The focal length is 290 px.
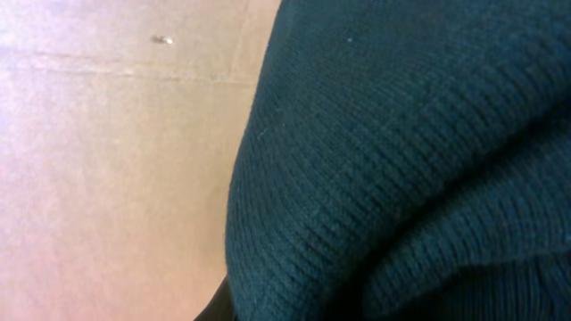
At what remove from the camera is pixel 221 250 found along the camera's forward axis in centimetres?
56.9

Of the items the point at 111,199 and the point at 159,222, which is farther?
the point at 159,222

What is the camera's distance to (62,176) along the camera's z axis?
37.2 centimetres

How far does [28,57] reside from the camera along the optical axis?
11.69 inches

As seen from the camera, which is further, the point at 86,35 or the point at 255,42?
the point at 255,42

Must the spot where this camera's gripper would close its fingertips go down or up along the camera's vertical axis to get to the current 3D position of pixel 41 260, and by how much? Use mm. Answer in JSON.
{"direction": "down", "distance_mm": 114}

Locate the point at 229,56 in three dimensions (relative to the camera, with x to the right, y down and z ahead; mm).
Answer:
(-70, -136, 382)

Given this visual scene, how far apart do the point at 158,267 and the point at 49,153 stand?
0.273 m

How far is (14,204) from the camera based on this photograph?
1.195 ft

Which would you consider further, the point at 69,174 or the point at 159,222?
the point at 159,222

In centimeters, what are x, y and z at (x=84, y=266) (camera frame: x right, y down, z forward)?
(-31.5, 16.9, 45.4)

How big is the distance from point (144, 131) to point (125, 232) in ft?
0.584

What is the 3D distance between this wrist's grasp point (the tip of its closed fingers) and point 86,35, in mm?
343

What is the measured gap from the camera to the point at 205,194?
0.483 meters

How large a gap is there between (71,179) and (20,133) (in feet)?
0.258

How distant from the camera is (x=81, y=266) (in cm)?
45.2

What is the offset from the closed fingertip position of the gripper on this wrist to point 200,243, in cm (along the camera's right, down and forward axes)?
(-15.3, 12.2, 44.1)

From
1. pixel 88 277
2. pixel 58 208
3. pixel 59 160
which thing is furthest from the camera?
pixel 88 277

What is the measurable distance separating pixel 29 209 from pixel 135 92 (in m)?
0.212

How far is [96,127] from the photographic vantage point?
35.8cm

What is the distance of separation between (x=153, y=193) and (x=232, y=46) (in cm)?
24.6

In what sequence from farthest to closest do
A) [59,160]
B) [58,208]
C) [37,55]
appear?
[58,208] > [59,160] > [37,55]

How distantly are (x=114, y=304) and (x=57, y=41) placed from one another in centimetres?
45.3

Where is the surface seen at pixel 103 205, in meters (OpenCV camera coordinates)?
(-0.260, 0.067, 0.415)

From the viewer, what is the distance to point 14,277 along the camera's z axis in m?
0.415

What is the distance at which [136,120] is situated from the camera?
374 mm
